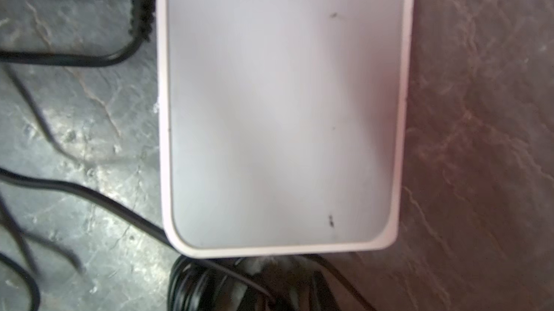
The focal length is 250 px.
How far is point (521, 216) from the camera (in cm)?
11.1
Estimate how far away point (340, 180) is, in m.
0.07
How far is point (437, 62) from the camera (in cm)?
9.8
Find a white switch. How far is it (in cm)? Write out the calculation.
Location: (282, 91)
Edges: (158, 93), (406, 93)
Size in the image = 406 − 158 = 248 px
Real size ≈ 7.0 cm
Distance from the camera = focal length × real size / size in the image = 250 × 7.0 / 248 = 7.1 cm
